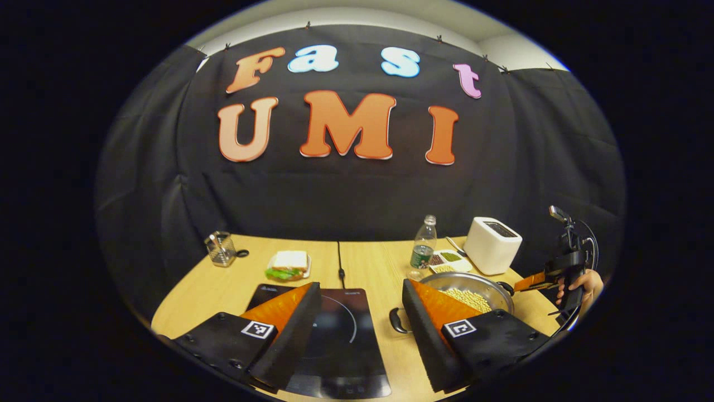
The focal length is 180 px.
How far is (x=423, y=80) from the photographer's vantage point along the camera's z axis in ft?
1.70

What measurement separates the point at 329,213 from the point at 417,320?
0.65 m

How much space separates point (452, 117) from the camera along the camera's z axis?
57.0cm

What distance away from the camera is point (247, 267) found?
0.45 metres

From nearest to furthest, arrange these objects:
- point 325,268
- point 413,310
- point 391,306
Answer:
point 413,310
point 391,306
point 325,268

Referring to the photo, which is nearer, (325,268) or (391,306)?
(391,306)

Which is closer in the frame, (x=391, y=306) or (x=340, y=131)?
(x=391, y=306)

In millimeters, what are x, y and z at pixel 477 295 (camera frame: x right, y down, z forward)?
(302, 263, 313)

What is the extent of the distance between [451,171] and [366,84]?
513 mm

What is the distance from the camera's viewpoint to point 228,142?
0.59 m

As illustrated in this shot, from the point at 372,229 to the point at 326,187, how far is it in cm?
27.8

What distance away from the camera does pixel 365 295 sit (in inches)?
15.02

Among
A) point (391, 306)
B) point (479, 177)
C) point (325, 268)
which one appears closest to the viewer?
point (391, 306)

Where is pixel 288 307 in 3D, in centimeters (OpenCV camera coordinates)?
(-4.5, 7.8, 9.2)

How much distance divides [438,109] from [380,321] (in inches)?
31.81

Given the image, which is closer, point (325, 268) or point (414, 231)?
point (325, 268)

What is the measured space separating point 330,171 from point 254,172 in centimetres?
32.8

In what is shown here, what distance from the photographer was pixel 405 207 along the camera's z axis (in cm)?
70.8

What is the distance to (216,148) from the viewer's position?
1.938 ft

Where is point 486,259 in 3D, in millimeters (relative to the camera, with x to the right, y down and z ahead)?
(410, 203, 429)

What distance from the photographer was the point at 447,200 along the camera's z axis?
69.3cm

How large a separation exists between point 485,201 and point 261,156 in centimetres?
101.3

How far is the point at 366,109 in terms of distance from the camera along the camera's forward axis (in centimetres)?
56.8
